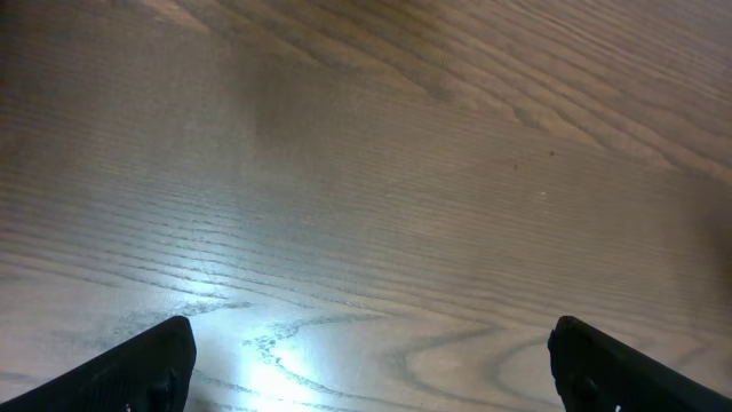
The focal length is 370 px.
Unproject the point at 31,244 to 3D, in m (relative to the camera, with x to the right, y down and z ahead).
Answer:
(-0.216, 0.024, 0.235)

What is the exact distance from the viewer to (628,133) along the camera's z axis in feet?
1.147

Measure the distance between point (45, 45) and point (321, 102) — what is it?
17.1 cm

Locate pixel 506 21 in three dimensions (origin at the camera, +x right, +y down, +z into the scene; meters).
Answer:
(0.112, -0.152, 0.301)

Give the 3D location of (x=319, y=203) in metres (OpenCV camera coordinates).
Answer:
(-0.037, -0.003, 0.281)

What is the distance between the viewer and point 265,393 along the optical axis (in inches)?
11.40

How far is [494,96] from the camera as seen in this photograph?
1.008 feet

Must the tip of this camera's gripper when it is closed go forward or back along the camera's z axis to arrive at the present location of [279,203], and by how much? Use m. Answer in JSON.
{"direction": "forward", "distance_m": 0.178}

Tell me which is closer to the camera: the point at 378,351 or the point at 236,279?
the point at 236,279

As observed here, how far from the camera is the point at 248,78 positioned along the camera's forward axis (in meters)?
0.256

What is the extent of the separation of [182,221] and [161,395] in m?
0.193

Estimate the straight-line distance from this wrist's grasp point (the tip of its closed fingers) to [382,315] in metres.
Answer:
0.219

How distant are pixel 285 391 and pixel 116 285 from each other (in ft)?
0.484

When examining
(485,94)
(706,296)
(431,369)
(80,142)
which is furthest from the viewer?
(706,296)

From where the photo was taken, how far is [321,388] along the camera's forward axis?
302 millimetres

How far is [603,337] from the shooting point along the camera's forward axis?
79 millimetres

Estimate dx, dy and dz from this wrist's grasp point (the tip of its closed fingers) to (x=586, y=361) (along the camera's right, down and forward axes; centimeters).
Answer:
(4.7, -0.1, -1.7)

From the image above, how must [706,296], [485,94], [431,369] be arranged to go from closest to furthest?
[485,94] < [431,369] < [706,296]

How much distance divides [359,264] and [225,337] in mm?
113

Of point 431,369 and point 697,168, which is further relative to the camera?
point 697,168

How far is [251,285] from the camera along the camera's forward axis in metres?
0.276

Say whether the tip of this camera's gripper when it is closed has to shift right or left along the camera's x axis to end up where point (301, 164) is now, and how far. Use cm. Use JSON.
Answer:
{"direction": "left", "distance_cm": 4.9}

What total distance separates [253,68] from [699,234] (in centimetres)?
47.1

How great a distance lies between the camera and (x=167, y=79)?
0.243m

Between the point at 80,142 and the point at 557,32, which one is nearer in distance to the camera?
the point at 80,142

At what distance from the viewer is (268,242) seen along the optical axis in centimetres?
27.5

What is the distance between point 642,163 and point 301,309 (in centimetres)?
34.9
